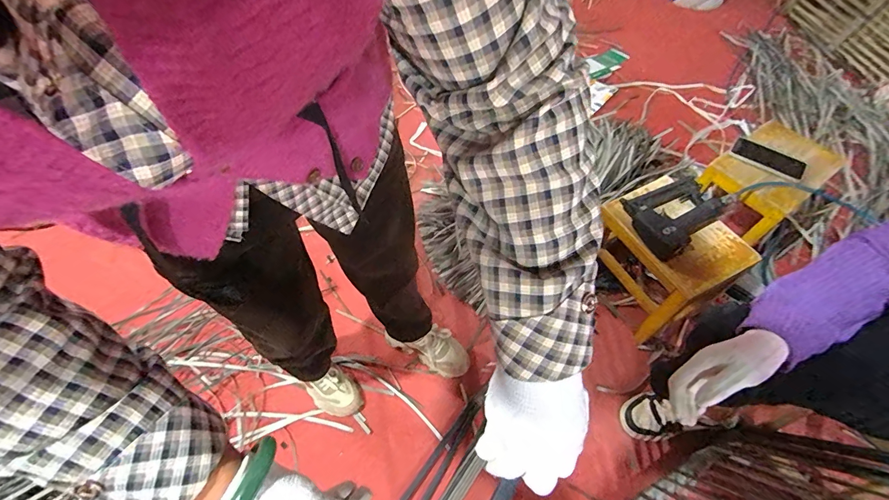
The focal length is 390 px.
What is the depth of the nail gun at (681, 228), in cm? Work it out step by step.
Edges: (655, 255), (721, 198)
Real size ≈ 19.4 cm
Size in the image = √((721 - 655)² + (255 - 198)²) = 87 px
Depth = focal length × real size / size in the image = 390 × 19.4 / 87 = 87.0 cm
